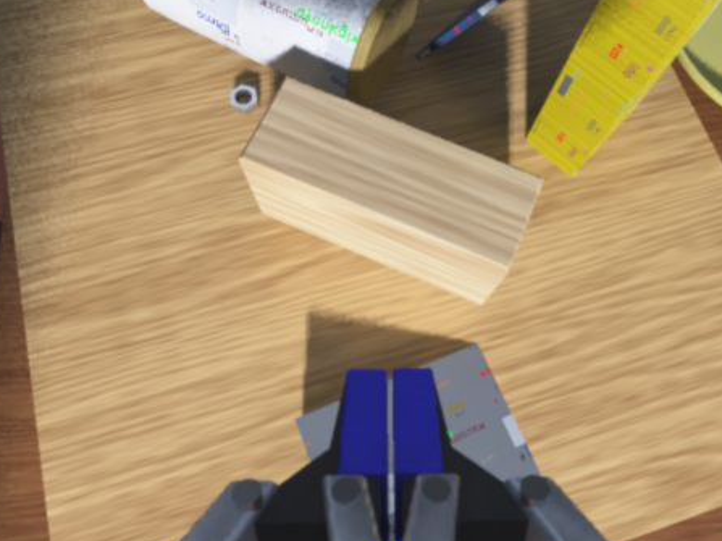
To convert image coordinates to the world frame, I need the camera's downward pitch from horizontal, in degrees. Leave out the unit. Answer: 74
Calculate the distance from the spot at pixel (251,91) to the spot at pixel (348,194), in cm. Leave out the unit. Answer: 10.8
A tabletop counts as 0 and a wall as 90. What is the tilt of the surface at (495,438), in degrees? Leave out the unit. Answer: 17
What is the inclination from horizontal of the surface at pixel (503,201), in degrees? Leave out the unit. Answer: 0
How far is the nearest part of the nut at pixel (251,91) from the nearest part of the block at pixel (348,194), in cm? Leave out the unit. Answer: 3.0
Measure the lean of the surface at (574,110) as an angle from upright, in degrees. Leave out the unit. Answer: 0
